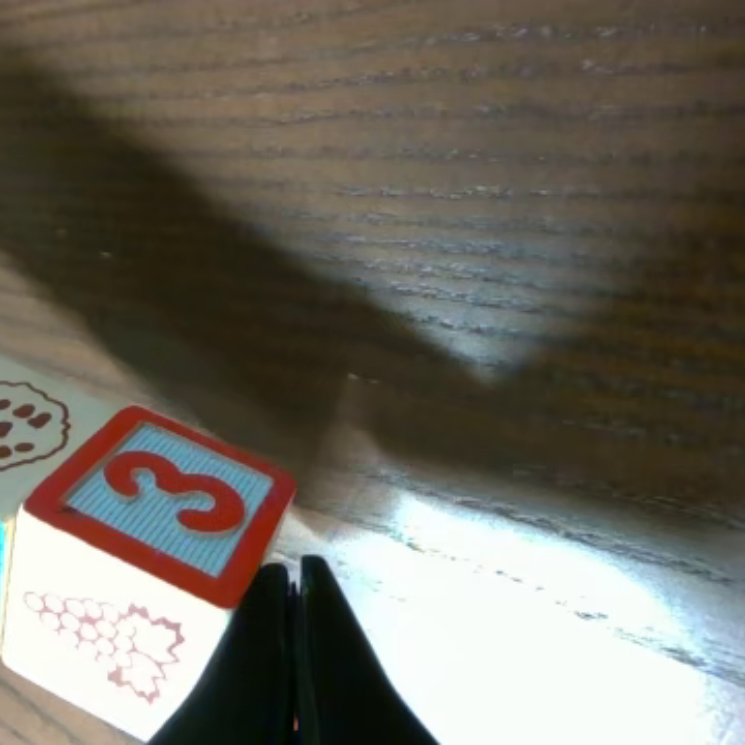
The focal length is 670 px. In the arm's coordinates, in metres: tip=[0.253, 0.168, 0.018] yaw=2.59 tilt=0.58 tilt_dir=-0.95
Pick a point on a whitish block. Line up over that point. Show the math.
Whitish block: at (145, 528)
Where the gripper would land: (364, 533)
Error right in the picture ≈ -0.014 m
Error up in the picture ≈ 0.014 m
Picture right, in the arm's axes = (cos(yaw), sin(yaw)) = (cos(2.59), sin(2.59)) = (-0.852, 0.524)
Picture up, in the arm's axes = (-sin(yaw), cos(yaw)) = (-0.524, -0.852)
Move = error right × picture right + error up × picture up = -0.014 × (-0.852, 0.524) + 0.014 × (-0.524, -0.852) = (0.005, -0.019) m
Goal = tip + move = (0.253, 0.168) + (0.005, -0.019) = (0.258, 0.149) m
Distance to move = √(0.005² + (-0.019)²) = 0.01965 m
Lined up before moving (within 0.02 m)? 0.01965 < 0.02, so yes
